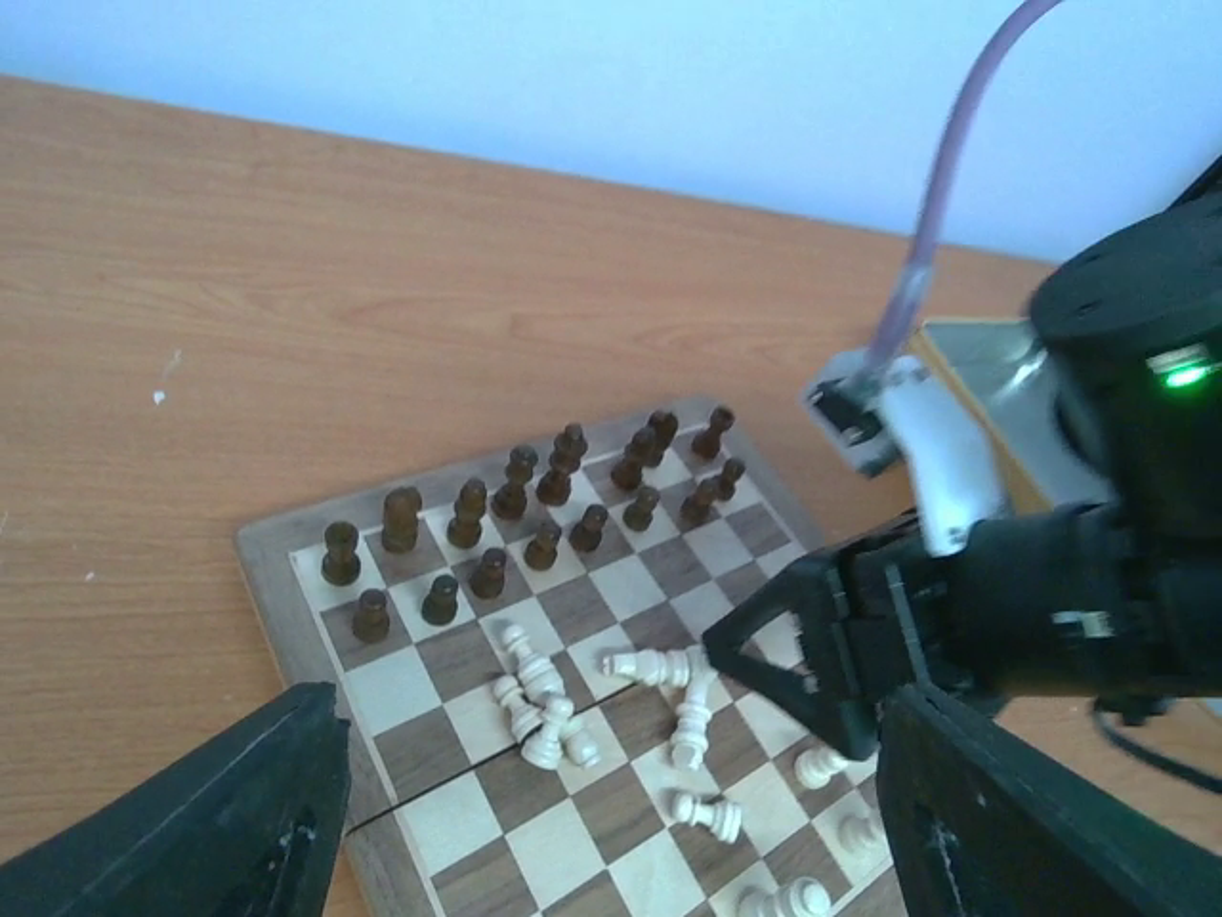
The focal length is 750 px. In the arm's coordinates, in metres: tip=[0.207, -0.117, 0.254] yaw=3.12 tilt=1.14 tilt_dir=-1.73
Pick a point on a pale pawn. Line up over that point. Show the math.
Pale pawn: pixel (718, 816)
Spot straight below the gripper: below the picture
Gap right in the picture ~ 0.108 m
Gap up in the picture ~ 0.048 m
Picture right, in the arm's axes = (cos(yaw), sin(yaw)) = (cos(3.12), sin(3.12)) = (-1.000, 0.022)
Picture up, in the arm's axes = (-sin(yaw), cos(yaw)) = (-0.022, -1.000)
Move = gap right * picture right + gap up * picture up = 0.108 * (-1.000, 0.022) + 0.048 * (-0.022, -1.000) = (-0.109, -0.046) m
Goal = tip + move = (0.207, -0.117) + (-0.109, -0.046) = (0.098, -0.163) m
Length of the move = sqrt((-0.109)**2 + (-0.046)**2) = 0.118 m
Lined up before moving (within 0.02 m)? 0.118 >= 0.02, so no
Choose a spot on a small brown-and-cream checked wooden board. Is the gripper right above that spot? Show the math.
Small brown-and-cream checked wooden board: pixel (461, 831)
Spot straight below the gripper: below the picture
Gap right in the picture ~ 0.005 m
Gap up in the picture ~ 0.037 m
Picture right, in the arm's axes = (cos(yaw), sin(yaw)) = (cos(3.12), sin(3.12)) = (-1.000, 0.022)
Picture up, in the arm's axes = (-sin(yaw), cos(yaw)) = (-0.022, -1.000)
Move = gap right * picture right + gap up * picture up = 0.005 * (-1.000, 0.022) + 0.037 * (-0.022, -1.000) = (-0.006, -0.037) m
Goal = tip + move = (0.207, -0.117) + (-0.006, -0.037) = (0.201, -0.154) m
Length of the move = sqrt((-0.006)**2 + (-0.037)**2) = 0.037 m
Lined up (within 0.02 m)? 0.037 >= 0.02, so no
